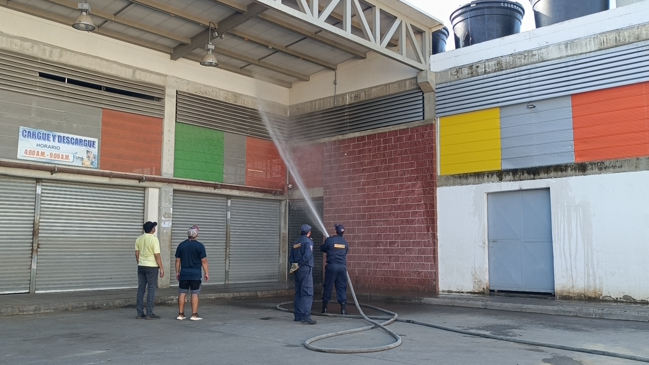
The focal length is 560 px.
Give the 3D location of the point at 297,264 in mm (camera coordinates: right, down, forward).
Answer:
(-493, 1529, 10344)

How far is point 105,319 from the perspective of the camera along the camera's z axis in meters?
10.3

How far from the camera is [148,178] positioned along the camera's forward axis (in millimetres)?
15492

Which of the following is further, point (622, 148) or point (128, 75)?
point (128, 75)

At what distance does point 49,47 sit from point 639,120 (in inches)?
549

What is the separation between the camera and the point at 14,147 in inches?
519

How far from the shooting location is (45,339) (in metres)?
8.01

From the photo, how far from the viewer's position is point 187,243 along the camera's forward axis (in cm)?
1014

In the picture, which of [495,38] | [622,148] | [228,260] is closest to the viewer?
[622,148]

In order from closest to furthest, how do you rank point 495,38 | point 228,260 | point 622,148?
1. point 622,148
2. point 495,38
3. point 228,260

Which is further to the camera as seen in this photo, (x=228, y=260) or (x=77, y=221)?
(x=228, y=260)

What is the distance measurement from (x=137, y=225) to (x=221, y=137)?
3849 mm

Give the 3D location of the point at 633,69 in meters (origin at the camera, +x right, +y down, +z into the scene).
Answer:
(6.80, -2.49, 12.25)

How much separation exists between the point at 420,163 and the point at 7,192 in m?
10.5

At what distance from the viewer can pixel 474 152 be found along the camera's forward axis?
1463cm

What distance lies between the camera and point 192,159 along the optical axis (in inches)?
657

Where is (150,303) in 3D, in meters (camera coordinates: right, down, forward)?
(-3.26, 2.26, 10.43)

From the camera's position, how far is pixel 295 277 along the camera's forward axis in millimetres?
10273

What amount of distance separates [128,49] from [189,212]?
195 inches

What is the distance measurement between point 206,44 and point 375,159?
5.81 metres

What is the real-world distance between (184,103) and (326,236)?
5.84m

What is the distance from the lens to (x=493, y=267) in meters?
14.1
